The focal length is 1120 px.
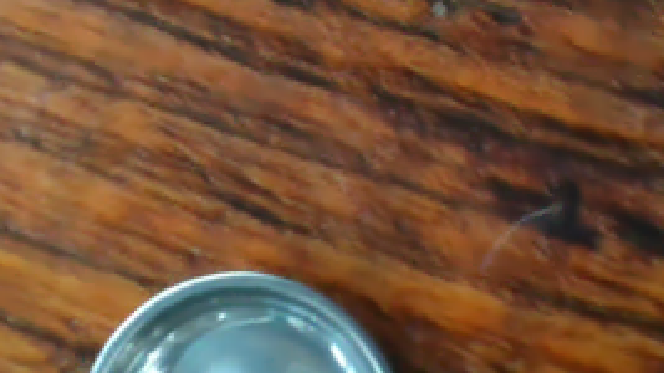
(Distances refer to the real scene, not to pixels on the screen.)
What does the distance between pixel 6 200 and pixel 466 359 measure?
0.123 m

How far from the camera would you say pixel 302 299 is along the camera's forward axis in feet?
0.795

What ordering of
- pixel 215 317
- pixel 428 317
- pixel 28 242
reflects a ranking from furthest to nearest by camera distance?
1. pixel 28 242
2. pixel 428 317
3. pixel 215 317

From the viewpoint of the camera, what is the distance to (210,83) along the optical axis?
0.282 meters

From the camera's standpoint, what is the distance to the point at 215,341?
251 mm

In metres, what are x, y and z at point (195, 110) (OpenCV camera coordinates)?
(-0.034, -0.019, 0.283)

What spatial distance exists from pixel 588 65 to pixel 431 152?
0.043 meters

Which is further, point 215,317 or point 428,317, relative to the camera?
point 428,317

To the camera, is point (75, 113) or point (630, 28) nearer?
point (630, 28)

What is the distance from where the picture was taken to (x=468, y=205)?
0.269 meters

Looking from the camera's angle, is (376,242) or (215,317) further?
(376,242)

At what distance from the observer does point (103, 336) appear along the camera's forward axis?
11.42 inches

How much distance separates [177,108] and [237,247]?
0.038 metres

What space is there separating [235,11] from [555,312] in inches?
4.24

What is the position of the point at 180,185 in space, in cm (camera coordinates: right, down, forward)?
(-3.8, 0.0, 28.5)

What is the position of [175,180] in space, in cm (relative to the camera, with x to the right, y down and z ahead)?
(-3.9, -0.2, 28.5)

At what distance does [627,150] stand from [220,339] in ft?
0.339

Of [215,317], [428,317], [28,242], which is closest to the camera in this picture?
[215,317]

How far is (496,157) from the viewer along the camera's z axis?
0.268 m

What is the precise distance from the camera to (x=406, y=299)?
0.273 meters

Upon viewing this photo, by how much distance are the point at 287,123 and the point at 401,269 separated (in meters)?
0.046

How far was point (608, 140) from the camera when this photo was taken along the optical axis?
262 millimetres

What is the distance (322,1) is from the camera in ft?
0.904
